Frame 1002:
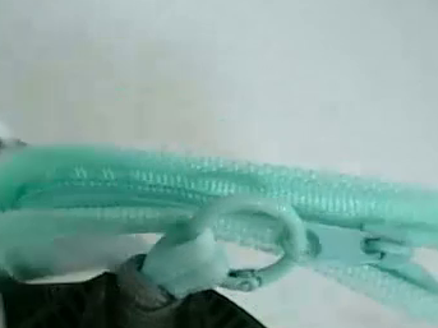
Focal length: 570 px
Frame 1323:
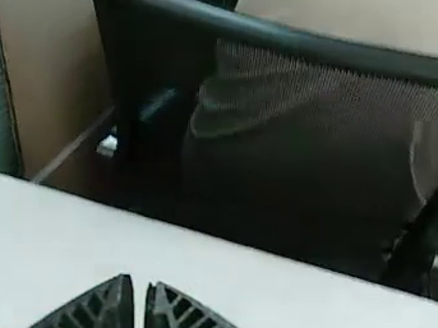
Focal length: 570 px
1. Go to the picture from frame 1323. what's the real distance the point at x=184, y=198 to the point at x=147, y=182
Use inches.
Around 2.4 in.
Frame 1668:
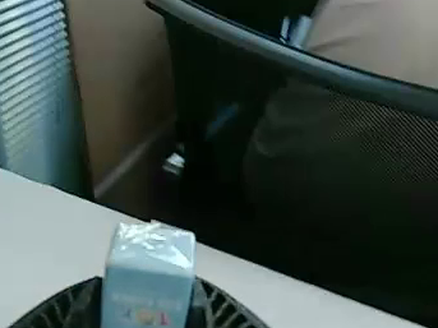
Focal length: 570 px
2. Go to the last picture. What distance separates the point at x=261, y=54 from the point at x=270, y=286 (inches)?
Around 8.6 in.
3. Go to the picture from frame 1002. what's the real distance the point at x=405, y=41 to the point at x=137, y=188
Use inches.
Around 14.7 in.
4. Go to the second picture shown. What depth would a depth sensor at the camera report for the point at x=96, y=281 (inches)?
Around 17.9 in.
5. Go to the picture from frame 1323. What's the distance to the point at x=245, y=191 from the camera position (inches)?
Around 29.8 in.
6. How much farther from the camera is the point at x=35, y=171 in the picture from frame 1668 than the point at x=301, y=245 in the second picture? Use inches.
17.9 in.
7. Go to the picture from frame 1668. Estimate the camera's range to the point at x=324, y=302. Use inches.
Around 21.0 in.
